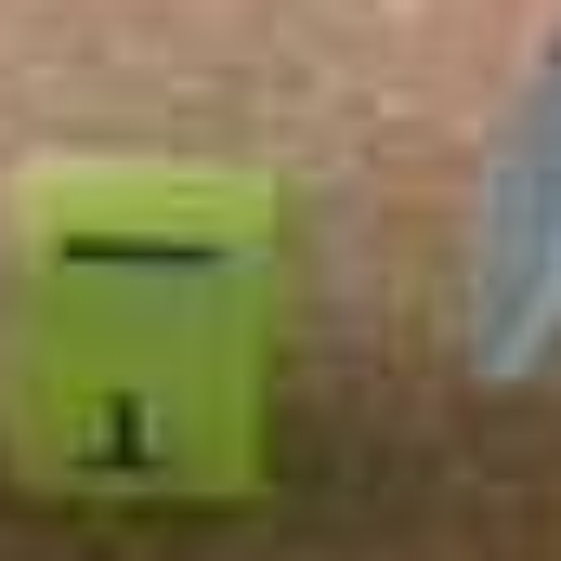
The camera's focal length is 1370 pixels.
Determine whether the point at column 384, row 410 or the spot at column 136, row 319 is closer to the camera.
The spot at column 136, row 319
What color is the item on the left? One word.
Yellow-green
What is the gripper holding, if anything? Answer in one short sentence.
No gripper is visible in the photo, and nothing is seen being held.
I want to know how far the point at column 358, row 541 is from the camera. Report lengths in centimetres.
17.7 cm
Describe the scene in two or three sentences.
A yellow-green piece with dark markings, like a sticky note, lies against a speckled brown surface that resembles cork. At the right edge is part of a pale blue-grey piece with a dark wavy line on it. The image is quite blurry.
